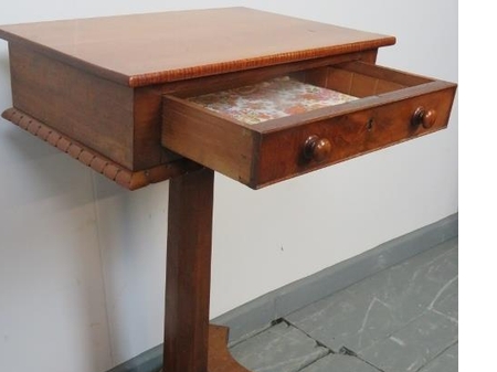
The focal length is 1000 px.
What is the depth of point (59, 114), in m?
1.40
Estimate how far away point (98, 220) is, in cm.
172.5
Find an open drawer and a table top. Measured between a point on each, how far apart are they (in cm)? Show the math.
Open drawer: at (303, 119), depth ≈ 122.1 cm
Table top: at (187, 44), depth ≈ 139.8 cm
Offset in the image plane ≈ 19.9 cm
Depth offset = 139.8 − 122.1 = 17.7 cm
Total distance = √(offset in the image plane² + depth offset²) = √(19.9² + 17.7²) = 26.6 cm
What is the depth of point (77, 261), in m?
1.73
